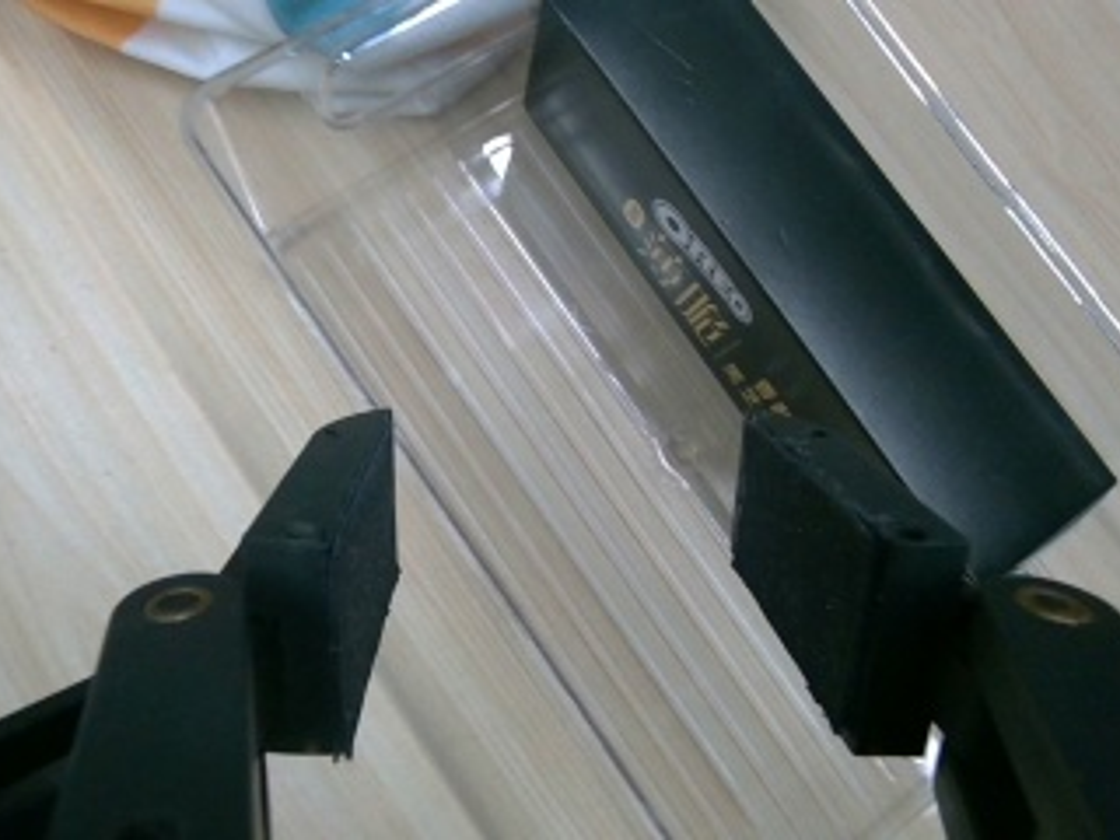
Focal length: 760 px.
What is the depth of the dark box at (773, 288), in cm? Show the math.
Physical size ≈ 6.6 cm
Edge pixels: (697, 347), (895, 196)
Size in pixels = √((895 - 697)² + (347 - 196)²) = 249 px
Depth = focal length · physical size / size in pixels = 760 · 6.6 / 249 = 20.1 cm
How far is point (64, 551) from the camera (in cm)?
21.6
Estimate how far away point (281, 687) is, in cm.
7.4
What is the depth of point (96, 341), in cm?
22.7
